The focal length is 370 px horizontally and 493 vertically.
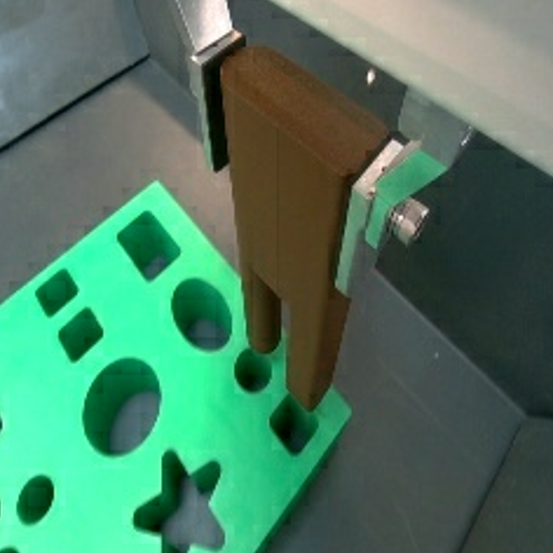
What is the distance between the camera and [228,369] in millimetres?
264

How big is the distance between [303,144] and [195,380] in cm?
18.0

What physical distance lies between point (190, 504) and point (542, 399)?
0.281 m

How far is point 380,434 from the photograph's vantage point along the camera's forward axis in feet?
0.974

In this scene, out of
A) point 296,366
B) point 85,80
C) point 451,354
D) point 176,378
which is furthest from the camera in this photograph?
point 85,80

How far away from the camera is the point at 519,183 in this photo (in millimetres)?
240

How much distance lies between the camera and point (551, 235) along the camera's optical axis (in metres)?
0.239

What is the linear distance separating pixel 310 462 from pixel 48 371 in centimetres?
19.3

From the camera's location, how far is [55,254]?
0.366 meters

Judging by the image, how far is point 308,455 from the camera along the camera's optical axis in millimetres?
239

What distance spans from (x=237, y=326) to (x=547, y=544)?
226mm

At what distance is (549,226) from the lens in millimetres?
238

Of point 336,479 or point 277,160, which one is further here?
point 336,479

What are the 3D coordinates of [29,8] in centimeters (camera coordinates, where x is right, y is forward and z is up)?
(-29.9, 43.1, 24.4)

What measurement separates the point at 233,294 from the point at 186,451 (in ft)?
0.315

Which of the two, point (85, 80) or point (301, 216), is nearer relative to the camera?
point (301, 216)

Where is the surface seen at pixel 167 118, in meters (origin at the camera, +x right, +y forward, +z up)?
(-0.139, 0.463, 0.152)

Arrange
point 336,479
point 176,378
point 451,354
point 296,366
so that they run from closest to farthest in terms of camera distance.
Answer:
point 296,366 → point 176,378 → point 336,479 → point 451,354

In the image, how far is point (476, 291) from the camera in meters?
0.299

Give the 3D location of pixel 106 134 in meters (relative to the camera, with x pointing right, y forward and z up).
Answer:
(-0.211, 0.446, 0.132)

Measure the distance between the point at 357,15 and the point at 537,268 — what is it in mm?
243

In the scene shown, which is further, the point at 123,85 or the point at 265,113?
the point at 123,85

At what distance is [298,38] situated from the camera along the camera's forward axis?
12.33 inches
